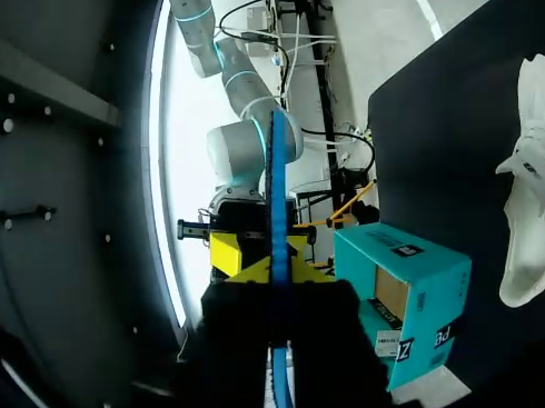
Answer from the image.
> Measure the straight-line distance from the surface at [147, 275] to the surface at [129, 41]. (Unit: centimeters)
About 363.8cm.
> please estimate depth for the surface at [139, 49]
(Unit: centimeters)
About 260.5cm.
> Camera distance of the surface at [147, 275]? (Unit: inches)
About 117.8in.
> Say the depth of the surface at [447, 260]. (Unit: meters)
About 0.327m.
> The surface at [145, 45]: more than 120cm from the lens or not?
Yes.
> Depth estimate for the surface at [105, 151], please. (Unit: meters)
About 2.707m.
